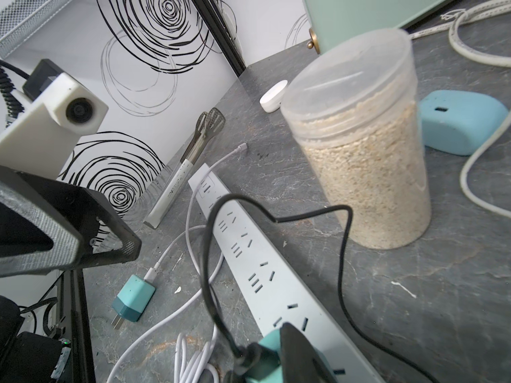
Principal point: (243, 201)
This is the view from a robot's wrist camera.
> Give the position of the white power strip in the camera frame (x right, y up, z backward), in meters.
(0.025, -0.066, -0.160)
